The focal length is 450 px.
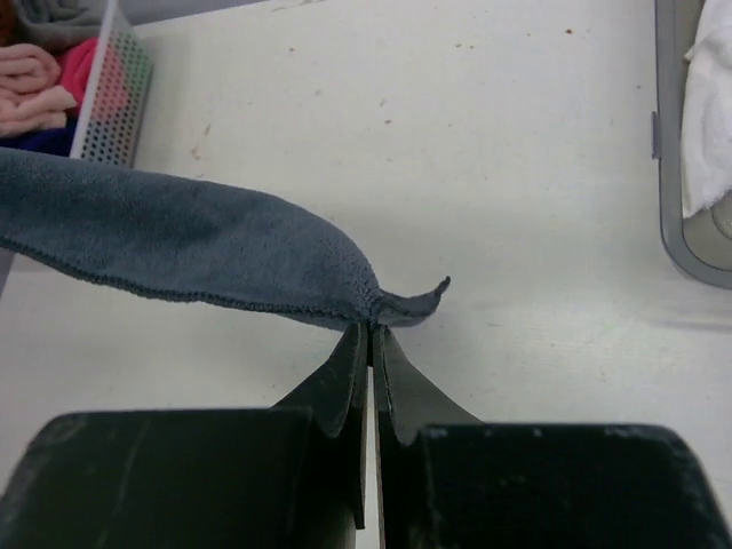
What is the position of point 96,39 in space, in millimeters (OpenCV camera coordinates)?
(-350, -305, 559)

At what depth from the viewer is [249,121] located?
57.1cm

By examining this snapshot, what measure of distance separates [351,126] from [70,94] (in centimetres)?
33.7

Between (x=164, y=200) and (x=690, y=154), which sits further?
(x=690, y=154)

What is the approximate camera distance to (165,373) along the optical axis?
1.691ft

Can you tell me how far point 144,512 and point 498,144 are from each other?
468 mm

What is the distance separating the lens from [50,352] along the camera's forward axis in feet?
1.929

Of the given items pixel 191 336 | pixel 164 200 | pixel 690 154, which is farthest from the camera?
pixel 191 336

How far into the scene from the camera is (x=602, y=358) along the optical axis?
0.371 meters

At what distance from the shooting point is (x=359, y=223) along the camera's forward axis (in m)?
0.480

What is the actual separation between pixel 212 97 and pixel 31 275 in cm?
36.6

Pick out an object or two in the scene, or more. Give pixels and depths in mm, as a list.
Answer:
- towel [170, 239]: 189 mm

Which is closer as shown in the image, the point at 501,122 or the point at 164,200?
the point at 164,200

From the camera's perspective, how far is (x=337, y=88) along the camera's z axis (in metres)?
0.537

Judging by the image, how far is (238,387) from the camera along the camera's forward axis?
0.479 metres

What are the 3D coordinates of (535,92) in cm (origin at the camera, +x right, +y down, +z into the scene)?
(16.2, -19.1, 45.0)

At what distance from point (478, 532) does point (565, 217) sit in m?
0.422

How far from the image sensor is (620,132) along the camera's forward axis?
0.412 metres
